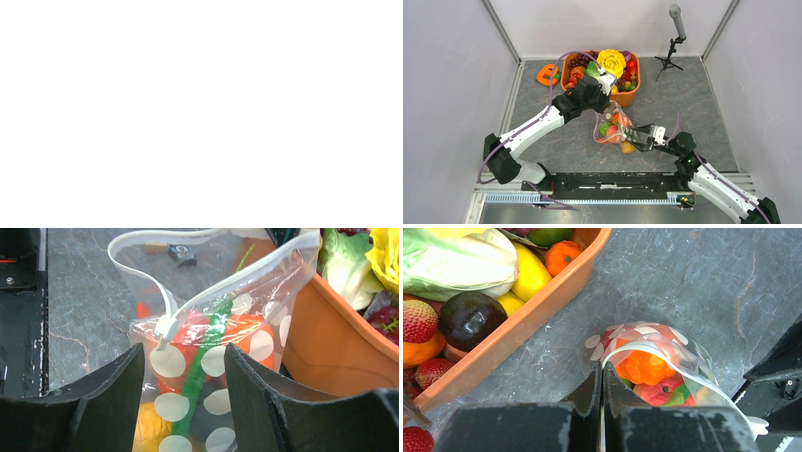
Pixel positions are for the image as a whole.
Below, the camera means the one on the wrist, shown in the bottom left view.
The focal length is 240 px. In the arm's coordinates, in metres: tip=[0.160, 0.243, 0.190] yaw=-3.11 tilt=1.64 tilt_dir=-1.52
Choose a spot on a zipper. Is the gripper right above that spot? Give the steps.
Zipper: at (170, 310)
Going straight down, the gripper lands at: (172, 377)
Error right in the image: about -0.010 m
Error up in the image: about 0.024 m
Image right, in the arm's axes = (cos(yaw), sin(yaw)) = (cos(-3.11), sin(-3.11)) = (-1.000, -0.032)
Image up, in the arm's axes = (-sin(yaw), cos(yaw)) = (0.032, -1.000)
Move = error right * image right + error up * image up = -0.010 * (-1.000, -0.032) + 0.024 * (0.032, -1.000) = (0.011, -0.024) m
Goal = tip + move = (0.160, 0.243) + (0.011, -0.024) = (0.171, 0.219) m
Distance to move = sqrt(0.011^2 + (-0.024)^2) = 0.026 m
Lined up (within 0.02 m)? 0.026 >= 0.02, so no
